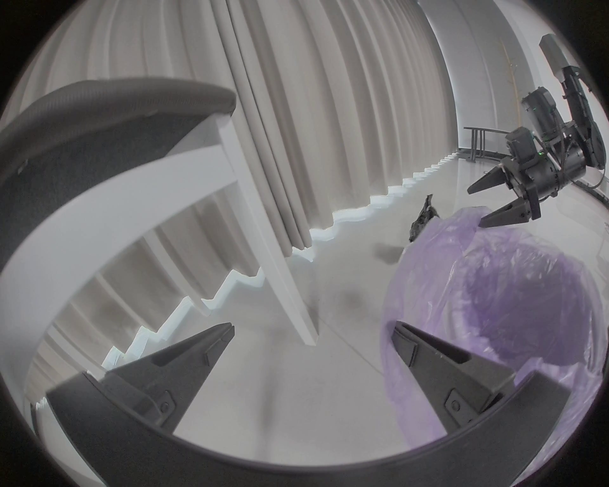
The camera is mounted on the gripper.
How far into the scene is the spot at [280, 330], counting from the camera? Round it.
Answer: It's roughly 38 centimeters from the lens.
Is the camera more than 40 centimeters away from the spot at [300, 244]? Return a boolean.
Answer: True
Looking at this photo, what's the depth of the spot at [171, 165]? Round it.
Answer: The camera is 9 centimeters from the spot at [171, 165].
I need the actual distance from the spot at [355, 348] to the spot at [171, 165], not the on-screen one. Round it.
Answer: About 40 centimeters apart.
